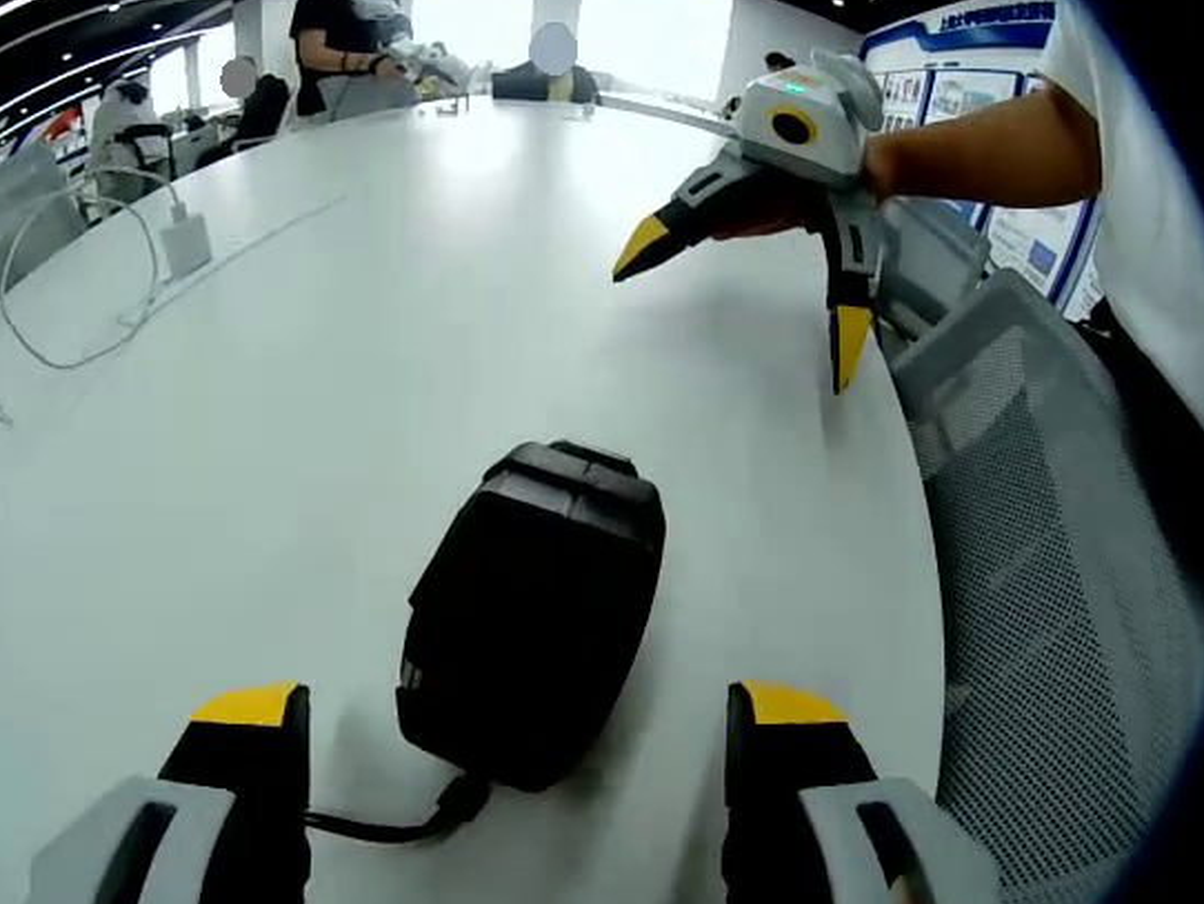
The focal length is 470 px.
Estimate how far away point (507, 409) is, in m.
0.232
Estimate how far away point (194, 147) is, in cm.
169.9
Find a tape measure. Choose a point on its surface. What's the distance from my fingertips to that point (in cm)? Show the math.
Where the fingertips would meet: at (548, 696), depth ≈ 11.6 cm
Tape measure: at (532, 607), depth ≈ 8.2 cm
Forward = object depth − fingertip depth = 8.2 − 11.6 = -3.4 cm
Right of the fingertips ≈ -0.4 cm
Down from the fingertips ≈ -3.5 cm
Straight-line distance = √(forward² + right² + down²) = √((-3.4)² + (-0.4)² + (-3.5)²) = 4.9 cm
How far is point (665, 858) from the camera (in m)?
0.109
